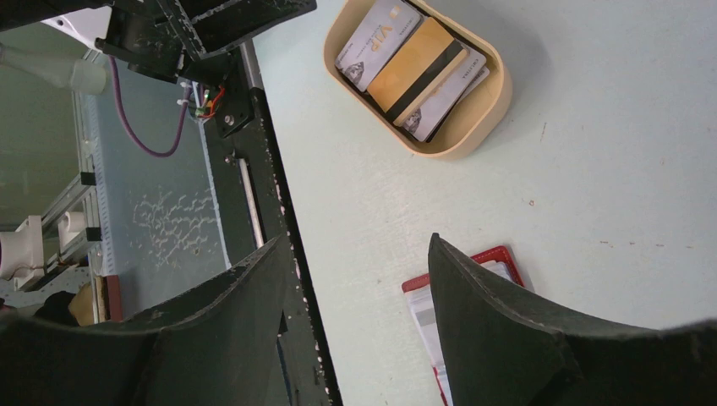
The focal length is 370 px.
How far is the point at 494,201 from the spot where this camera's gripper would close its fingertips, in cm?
19.7

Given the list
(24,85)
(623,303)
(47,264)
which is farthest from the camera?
(24,85)

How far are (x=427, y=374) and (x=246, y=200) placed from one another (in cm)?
30.6

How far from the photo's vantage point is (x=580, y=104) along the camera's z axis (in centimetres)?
27.6

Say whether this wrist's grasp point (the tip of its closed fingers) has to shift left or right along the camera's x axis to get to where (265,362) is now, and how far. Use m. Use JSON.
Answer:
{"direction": "left", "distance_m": 0.028}

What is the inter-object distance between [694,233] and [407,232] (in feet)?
0.686

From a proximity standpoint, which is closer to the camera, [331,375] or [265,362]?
[265,362]

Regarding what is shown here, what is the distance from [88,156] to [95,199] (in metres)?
0.108

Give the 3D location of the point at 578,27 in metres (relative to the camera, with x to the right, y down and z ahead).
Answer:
(0.168, -0.136, 0.279)

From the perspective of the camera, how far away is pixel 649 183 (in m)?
0.250

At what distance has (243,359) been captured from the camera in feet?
0.298

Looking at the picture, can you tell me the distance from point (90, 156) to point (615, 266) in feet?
3.091

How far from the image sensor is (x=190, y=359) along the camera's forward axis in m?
0.063

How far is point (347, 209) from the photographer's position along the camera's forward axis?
395 millimetres

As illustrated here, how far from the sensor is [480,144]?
31.7 centimetres

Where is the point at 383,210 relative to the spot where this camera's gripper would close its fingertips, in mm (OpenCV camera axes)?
(24, -10, 220)

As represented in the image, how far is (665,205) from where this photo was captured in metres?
0.245

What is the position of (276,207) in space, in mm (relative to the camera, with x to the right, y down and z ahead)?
(-105, 5, 453)

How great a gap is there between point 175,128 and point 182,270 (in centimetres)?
23.0

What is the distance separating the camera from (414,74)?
32.5cm

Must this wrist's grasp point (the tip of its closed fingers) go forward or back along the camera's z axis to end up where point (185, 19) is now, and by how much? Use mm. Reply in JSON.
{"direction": "forward", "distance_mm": 56}

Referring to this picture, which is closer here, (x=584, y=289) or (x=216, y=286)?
(x=216, y=286)

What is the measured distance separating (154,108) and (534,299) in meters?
0.709

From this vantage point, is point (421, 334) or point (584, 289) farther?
point (421, 334)

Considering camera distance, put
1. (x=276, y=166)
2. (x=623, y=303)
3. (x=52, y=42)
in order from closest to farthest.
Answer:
1. (x=623, y=303)
2. (x=276, y=166)
3. (x=52, y=42)

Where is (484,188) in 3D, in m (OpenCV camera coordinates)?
(0.106, -0.013, 0.314)

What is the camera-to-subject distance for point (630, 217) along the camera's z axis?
25.5 cm
